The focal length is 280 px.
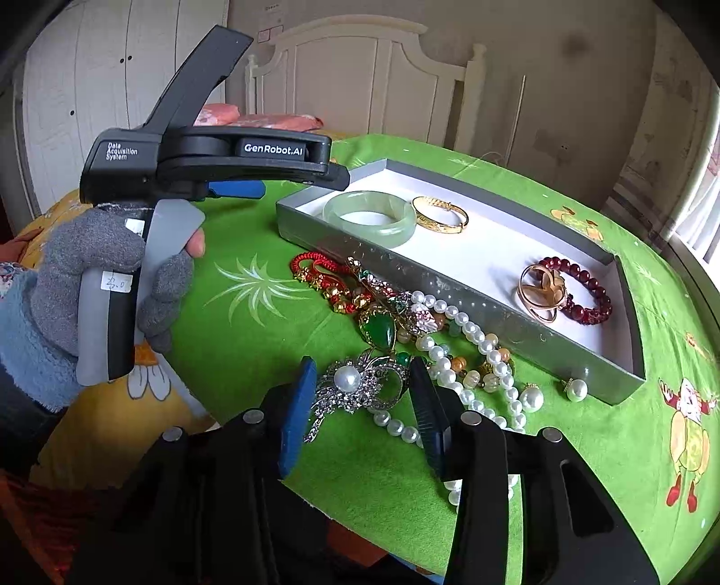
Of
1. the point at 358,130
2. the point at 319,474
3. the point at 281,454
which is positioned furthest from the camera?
the point at 358,130

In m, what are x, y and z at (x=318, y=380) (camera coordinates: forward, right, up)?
(0.130, -0.021, -0.040)

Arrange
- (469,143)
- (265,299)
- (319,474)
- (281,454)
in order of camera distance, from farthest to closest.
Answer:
(469,143) > (265,299) > (319,474) > (281,454)

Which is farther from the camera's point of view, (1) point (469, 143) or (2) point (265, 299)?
(1) point (469, 143)

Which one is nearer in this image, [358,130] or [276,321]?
[276,321]

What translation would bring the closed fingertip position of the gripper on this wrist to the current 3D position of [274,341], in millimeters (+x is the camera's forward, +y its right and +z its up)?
(18, -49, 13)

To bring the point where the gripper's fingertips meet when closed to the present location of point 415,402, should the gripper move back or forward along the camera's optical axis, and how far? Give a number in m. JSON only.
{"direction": "back", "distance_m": 0.030}

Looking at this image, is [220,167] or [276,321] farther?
[276,321]

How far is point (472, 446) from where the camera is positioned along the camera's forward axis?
0.213ft

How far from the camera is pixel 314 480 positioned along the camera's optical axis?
96 mm

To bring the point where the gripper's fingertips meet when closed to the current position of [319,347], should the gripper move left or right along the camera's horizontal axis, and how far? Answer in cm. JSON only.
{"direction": "left", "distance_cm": 2.4}

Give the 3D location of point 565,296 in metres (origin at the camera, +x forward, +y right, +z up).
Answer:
(0.151, 0.138, 0.001)

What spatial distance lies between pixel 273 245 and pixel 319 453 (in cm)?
16.1

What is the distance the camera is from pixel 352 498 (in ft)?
0.301

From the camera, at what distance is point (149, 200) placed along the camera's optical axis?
0.111 metres

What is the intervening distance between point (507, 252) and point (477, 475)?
0.216m

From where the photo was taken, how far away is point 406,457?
105 millimetres

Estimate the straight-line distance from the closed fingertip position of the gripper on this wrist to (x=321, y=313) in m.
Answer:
0.051

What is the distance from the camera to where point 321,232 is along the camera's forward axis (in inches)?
7.35

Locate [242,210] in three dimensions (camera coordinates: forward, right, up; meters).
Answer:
(0.257, -0.123, 0.090)

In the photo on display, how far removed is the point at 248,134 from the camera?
100 mm

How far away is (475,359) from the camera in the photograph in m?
0.142

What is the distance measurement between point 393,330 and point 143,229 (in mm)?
149

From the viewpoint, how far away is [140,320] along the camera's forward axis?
11.7 cm

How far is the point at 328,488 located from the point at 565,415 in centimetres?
13.1

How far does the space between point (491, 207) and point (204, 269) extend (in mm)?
277

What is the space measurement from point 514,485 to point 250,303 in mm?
178
